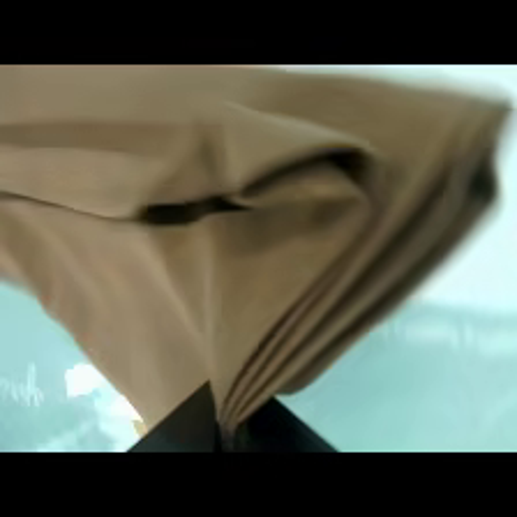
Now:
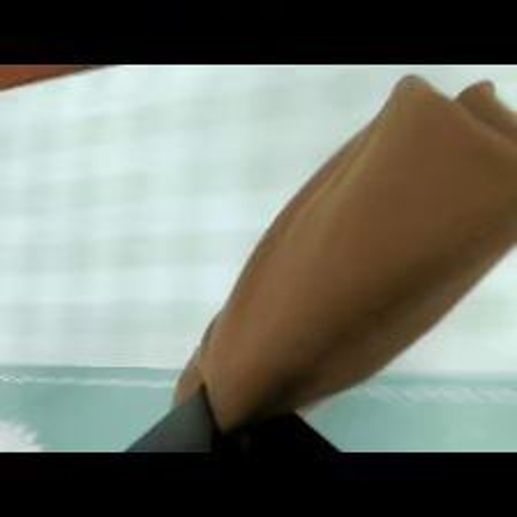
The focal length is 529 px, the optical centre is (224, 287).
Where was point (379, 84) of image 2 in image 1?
out of view
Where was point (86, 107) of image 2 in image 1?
out of view
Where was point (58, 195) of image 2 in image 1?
out of view
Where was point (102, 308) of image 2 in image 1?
out of view
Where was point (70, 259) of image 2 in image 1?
out of view
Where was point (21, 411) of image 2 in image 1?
out of view
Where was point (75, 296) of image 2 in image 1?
out of view
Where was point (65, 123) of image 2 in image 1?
out of view
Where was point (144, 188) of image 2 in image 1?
out of view
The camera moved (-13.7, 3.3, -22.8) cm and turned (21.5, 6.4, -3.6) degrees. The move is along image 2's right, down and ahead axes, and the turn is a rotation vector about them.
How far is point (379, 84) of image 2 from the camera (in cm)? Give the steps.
Match in image 1: out of view, so can't triangulate
Depth by eye ≈ 52.1 cm
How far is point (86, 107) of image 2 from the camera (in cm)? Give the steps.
Match in image 1: out of view, so can't triangulate
Depth by eye ≈ 68.3 cm
